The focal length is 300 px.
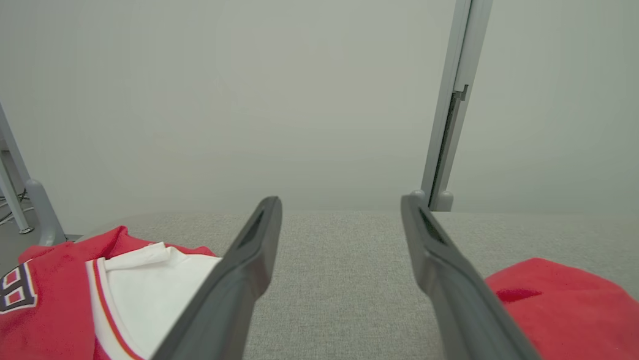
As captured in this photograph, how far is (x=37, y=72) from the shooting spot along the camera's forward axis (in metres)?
0.670

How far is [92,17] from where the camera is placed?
618mm

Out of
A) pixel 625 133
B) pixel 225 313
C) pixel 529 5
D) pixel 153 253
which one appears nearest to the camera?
pixel 225 313

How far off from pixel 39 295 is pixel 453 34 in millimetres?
713

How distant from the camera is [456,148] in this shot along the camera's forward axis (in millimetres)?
700

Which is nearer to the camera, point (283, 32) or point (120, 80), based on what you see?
point (283, 32)

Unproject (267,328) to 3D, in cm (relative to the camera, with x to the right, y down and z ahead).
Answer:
(-4.3, 12.3, 25.2)

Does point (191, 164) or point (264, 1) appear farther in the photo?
point (191, 164)

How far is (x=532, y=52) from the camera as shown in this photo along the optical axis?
0.588m

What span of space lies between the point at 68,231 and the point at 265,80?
2.320 ft

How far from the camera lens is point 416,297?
275 millimetres

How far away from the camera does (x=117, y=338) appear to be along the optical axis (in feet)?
0.755

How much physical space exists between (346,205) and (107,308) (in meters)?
0.593

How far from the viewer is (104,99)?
2.274 ft

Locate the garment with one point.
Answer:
(581, 311)

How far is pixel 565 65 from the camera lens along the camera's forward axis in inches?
23.31

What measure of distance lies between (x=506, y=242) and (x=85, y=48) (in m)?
0.844

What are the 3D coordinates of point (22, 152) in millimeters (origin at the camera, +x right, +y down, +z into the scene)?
(-713, -66, 762)
